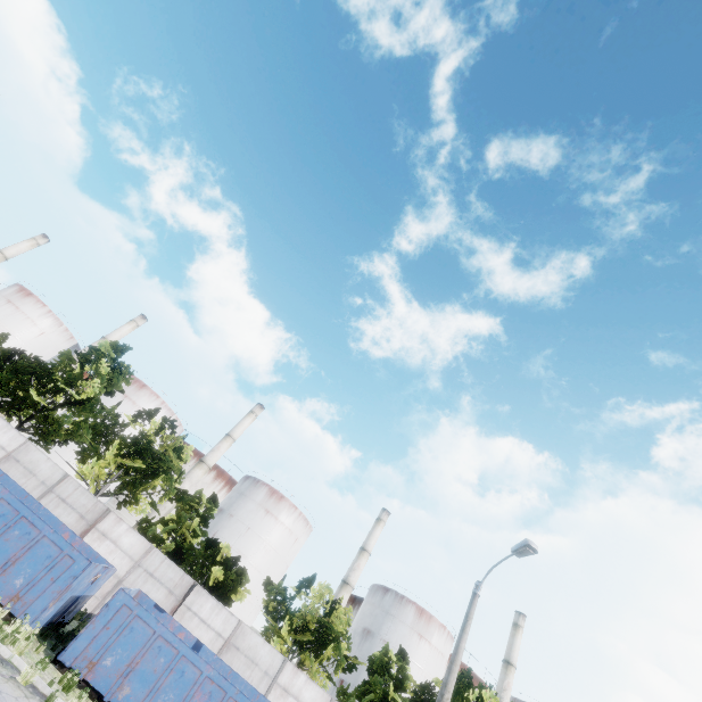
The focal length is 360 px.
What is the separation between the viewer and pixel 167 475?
25033mm

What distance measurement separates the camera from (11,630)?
32.4ft

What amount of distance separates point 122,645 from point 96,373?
701 inches

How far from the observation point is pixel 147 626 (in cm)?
1185

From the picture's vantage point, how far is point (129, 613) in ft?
39.0

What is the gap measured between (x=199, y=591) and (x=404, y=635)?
3955 cm

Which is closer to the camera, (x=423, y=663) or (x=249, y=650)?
(x=249, y=650)

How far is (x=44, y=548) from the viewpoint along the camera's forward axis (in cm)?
1206

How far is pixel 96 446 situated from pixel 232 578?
38.2 feet

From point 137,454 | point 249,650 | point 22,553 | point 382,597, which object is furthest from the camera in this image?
point 382,597

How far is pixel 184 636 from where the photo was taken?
1516 cm

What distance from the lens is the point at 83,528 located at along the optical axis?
59.2 ft

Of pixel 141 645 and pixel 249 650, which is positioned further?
pixel 249 650

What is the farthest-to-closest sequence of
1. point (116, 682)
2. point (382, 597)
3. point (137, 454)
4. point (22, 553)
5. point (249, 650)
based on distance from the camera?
point (382, 597)
point (137, 454)
point (249, 650)
point (22, 553)
point (116, 682)

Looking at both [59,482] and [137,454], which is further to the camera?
[137,454]

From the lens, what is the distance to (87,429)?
2373 centimetres

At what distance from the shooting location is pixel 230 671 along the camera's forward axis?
1503cm

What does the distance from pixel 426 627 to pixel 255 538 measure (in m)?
24.9

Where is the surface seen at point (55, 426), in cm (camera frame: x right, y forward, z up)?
(-1855, 2290, -476)

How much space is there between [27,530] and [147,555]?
24.8 ft

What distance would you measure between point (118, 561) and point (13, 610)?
287 inches

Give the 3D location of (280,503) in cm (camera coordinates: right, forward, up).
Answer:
(-960, 4920, -2073)

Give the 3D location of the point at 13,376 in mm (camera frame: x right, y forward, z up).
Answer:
(-19591, 21200, -1499)
